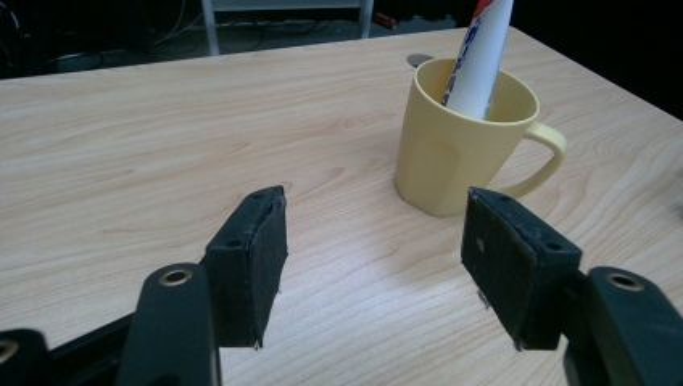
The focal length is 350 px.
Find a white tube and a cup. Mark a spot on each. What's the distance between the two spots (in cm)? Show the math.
White tube: at (477, 63), depth ≈ 23.3 cm
Cup: at (456, 148), depth ≈ 23.2 cm
Offset across the image ≈ 5.9 cm
Depth offset = 23.3 − 23.2 = 0.1 cm
Distance = √(offset across the image² + depth offset²) = √(5.9² + 0.1²) = 5.9 cm
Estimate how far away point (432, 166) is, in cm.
25.4
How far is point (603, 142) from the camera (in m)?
0.40
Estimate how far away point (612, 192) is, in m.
0.34
